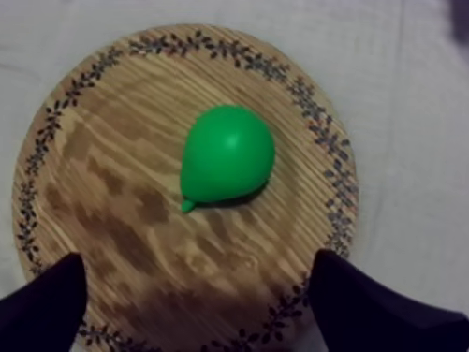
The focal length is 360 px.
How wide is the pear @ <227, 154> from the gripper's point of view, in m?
0.070m.
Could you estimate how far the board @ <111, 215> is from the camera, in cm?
33.1cm.
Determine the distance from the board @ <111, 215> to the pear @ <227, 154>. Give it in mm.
134mm.
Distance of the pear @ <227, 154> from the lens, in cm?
25.6cm.
